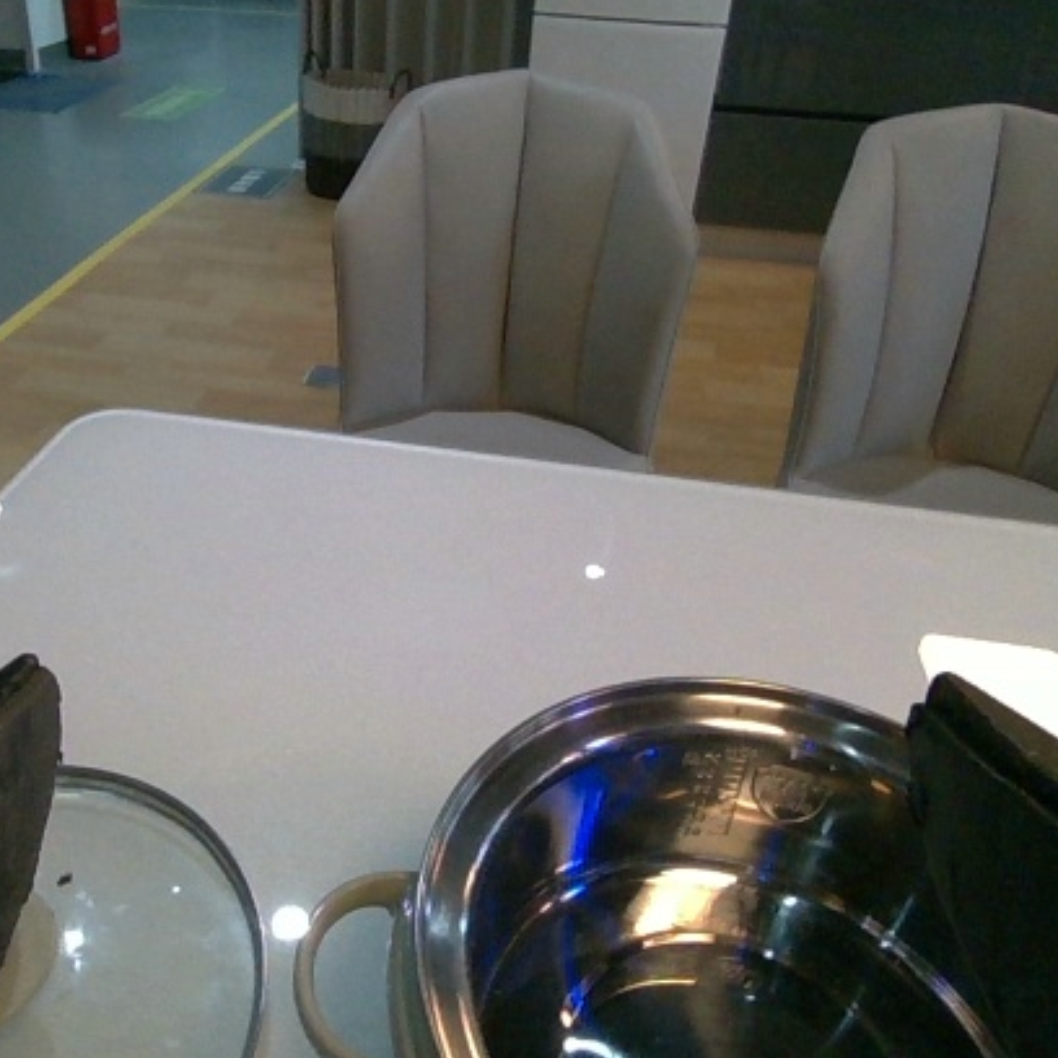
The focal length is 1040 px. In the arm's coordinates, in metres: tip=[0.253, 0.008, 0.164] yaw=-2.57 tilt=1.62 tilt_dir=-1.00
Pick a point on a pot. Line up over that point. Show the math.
Pot: pixel (672, 882)
Where the gripper would land: below the picture
Offset right in the picture ~ 0.113 m
Offset up in the picture ~ 0.209 m
Picture right, in the arm's axes = (cos(yaw), sin(yaw)) = (cos(-2.57), sin(-2.57)) = (-0.841, -0.541)
Picture up, in the arm's axes = (-sin(yaw), cos(yaw)) = (0.541, -0.841)
Move = offset right * picture right + offset up * picture up = 0.113 * (-0.841, -0.541) + 0.209 * (0.541, -0.841) = (0.018, -0.237) m
Goal = tip + move = (0.253, 0.008) + (0.018, -0.237) = (0.271, -0.229) m
Distance to move = sqrt(0.018**2 + (-0.237)**2) = 0.238 m
Already lined up (within 0.02 m)? 0.238 >= 0.02, so no
